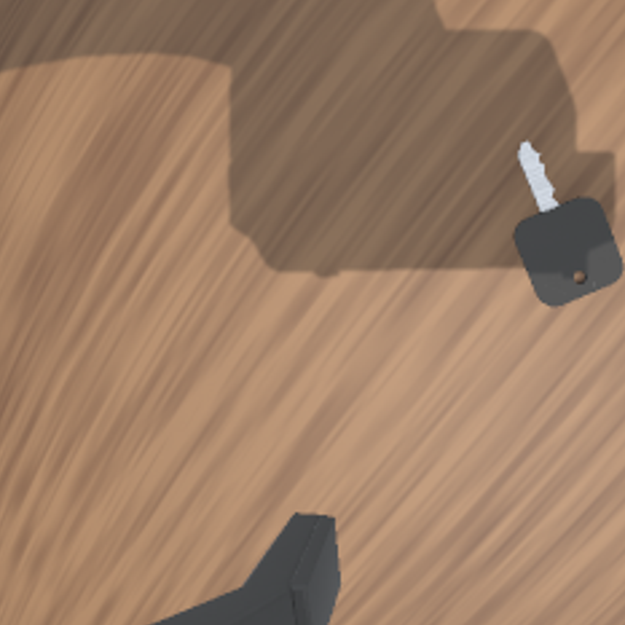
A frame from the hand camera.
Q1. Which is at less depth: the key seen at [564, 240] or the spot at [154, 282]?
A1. The key seen at [564, 240], it seems.

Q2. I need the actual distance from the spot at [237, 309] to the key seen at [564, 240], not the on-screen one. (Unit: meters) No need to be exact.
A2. I get 0.10 meters.

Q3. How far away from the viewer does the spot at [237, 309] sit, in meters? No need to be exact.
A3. About 0.21 meters from the camera.

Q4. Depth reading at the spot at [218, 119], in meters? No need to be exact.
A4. 0.20 meters, roughly.

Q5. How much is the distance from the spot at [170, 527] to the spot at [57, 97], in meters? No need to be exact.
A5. The distance is about 0.15 meters.

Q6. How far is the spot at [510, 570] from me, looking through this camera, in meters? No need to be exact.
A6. Maybe 0.20 meters.

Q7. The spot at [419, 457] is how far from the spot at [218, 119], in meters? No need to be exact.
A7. ~0.12 meters

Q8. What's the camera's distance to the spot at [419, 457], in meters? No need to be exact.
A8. 0.20 meters or so.

